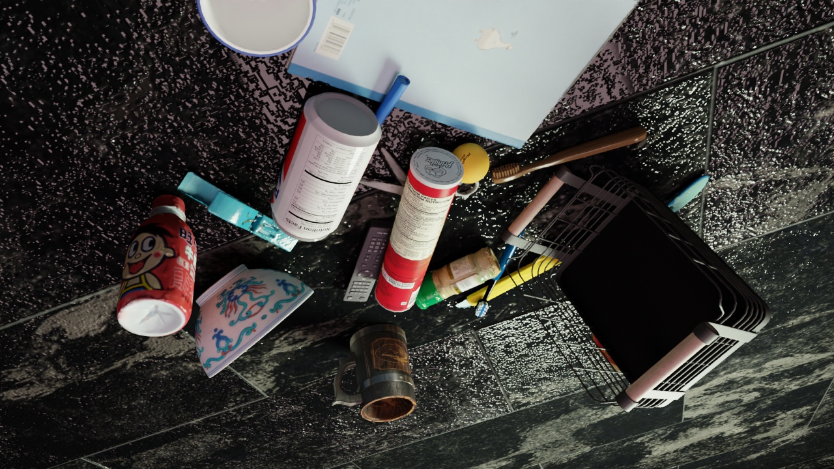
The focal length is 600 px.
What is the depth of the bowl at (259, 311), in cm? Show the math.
Edges: (203, 369), (306, 284)
Actual span across the view: about 14.8 cm
Span in the image = sqrt((306 - 203)^2 + (369 - 284)^2) = 134 px
Depth = focal length * actual span / span in the image = 600 * 14.8 / 134 = 66.3 cm
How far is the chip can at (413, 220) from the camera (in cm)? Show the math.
Edges: (441, 148), (391, 311)
Actual span across the view: about 18.3 cm
Span in the image = sqrt((441 - 391)^2 + (311 - 148)^2) = 170 px
Depth = focal length * actual span / span in the image = 600 * 18.3 / 170 = 64.6 cm
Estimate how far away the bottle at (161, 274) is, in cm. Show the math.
Edges: (172, 194), (146, 336)
Actual span across the view: about 13.3 cm
Span in the image = sqrt((172 - 146)^2 + (336 - 194)^2) = 144 px
Depth = focal length * actual span / span in the image = 600 * 13.3 / 144 = 55.4 cm
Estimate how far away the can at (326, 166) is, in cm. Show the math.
Edges: (353, 98), (289, 235)
Actual span across the view: about 13.9 cm
Span in the image = sqrt((353 - 289)^2 + (235 - 98)^2) = 151 px
Depth = focal length * actual span / span in the image = 600 * 13.9 / 151 = 55.2 cm
